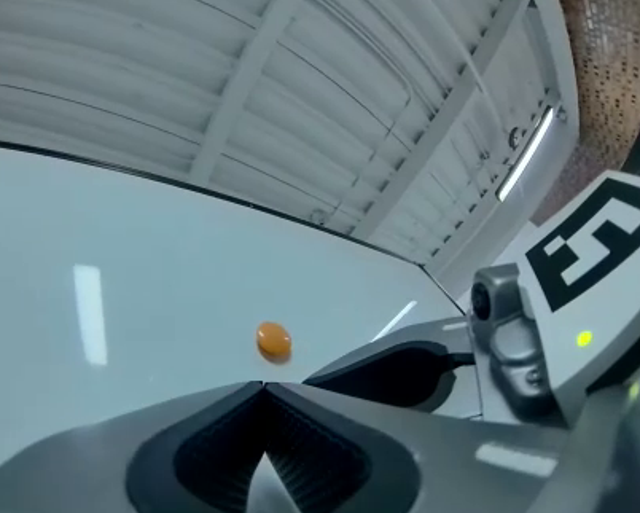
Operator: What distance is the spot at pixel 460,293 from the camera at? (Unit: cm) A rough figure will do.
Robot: 334 cm
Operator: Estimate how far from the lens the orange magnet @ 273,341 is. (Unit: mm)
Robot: 173 mm
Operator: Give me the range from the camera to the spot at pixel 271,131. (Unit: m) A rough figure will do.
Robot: 1.44 m
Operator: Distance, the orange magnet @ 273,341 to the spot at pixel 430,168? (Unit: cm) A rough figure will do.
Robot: 222 cm
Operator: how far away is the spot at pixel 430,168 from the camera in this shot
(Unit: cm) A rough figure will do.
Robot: 199 cm
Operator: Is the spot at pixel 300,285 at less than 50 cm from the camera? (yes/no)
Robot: yes
